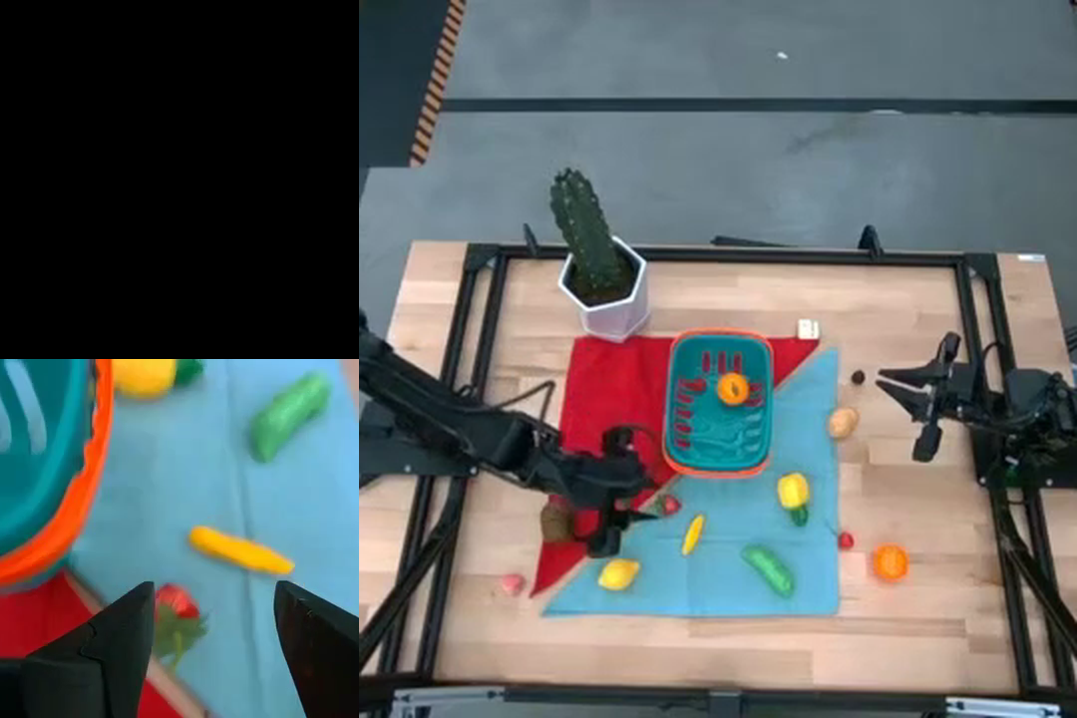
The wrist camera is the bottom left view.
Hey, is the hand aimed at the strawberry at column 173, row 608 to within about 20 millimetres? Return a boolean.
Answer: false
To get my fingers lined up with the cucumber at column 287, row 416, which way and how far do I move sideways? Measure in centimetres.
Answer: right 6.9 centimetres
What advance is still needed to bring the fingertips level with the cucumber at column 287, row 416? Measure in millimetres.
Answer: around 157 millimetres
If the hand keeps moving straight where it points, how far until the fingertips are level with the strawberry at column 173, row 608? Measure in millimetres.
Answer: around 50 millimetres
